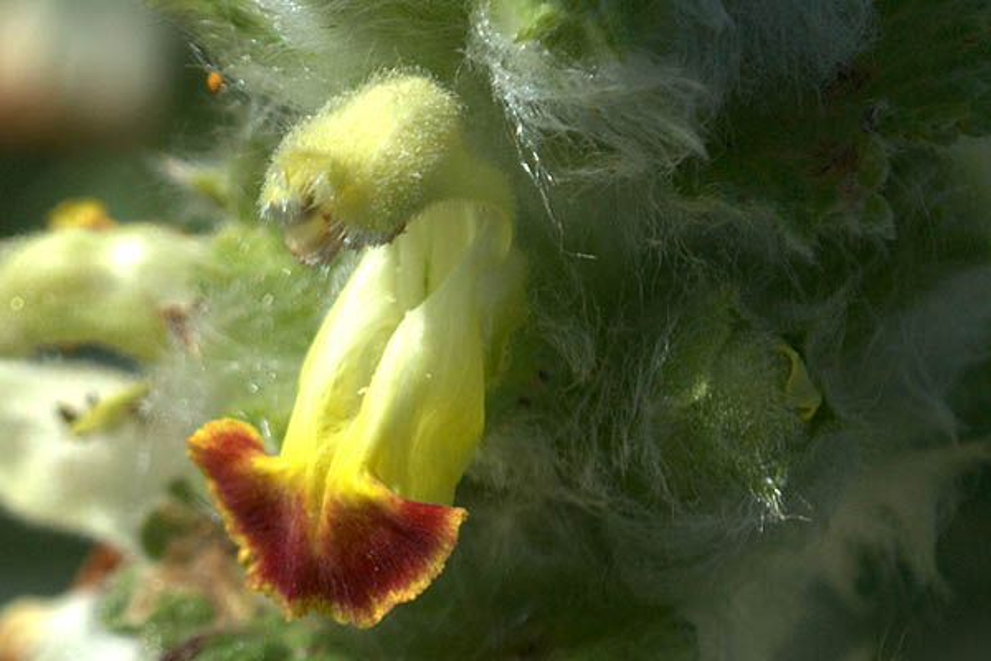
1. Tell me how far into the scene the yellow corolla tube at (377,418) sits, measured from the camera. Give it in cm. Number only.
7.3
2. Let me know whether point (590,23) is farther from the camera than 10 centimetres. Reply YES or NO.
NO
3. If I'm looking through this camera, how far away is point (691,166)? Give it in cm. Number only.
7.4
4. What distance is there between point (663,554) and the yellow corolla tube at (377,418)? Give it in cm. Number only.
1.4
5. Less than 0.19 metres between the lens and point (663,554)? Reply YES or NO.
YES
